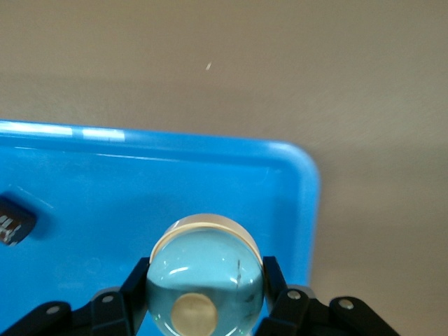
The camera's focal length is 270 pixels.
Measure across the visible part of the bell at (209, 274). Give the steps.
True size ~ 5.6 cm
Opposite edges: (147, 274), (263, 274)
Apparent size = 263 - 147 = 116 px
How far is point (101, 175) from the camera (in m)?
0.25
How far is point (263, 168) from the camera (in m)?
0.24
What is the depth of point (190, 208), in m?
0.25
